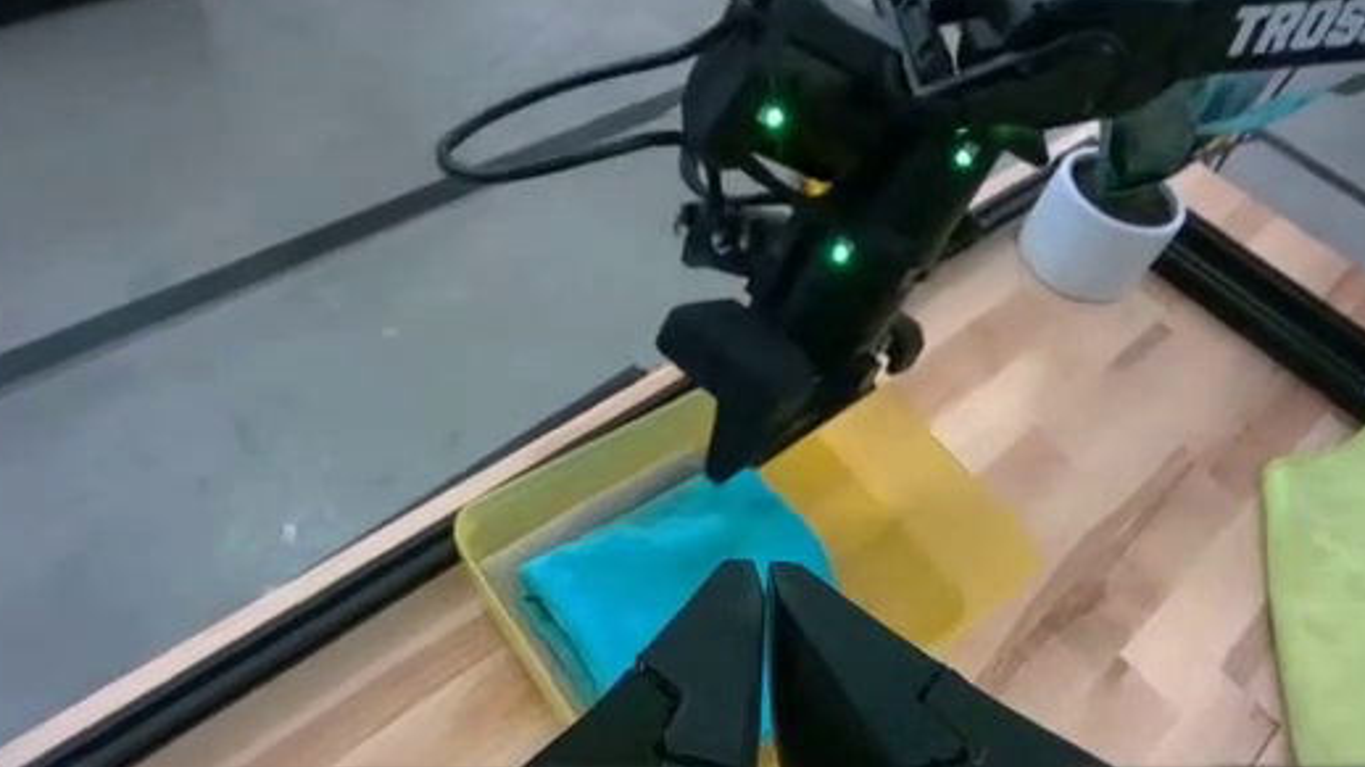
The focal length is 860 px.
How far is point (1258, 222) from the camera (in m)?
0.757
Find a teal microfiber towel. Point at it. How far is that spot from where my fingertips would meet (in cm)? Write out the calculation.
Where the fingertips would meet: at (763, 597), depth ≈ 11.0 cm
Teal microfiber towel: at (610, 586), depth ≈ 42.8 cm
Ahead = object depth - fingertip depth = 42.8 - 11.0 = 31.8 cm
Right of the fingertips ≈ -4.7 cm
Down from the fingertips ≈ 5.0 cm
Distance = √(ahead² + right² + down²) = √(31.8² + (-4.7)² + 5.0²) = 32.5 cm
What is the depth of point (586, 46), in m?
2.230
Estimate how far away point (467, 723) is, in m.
0.417
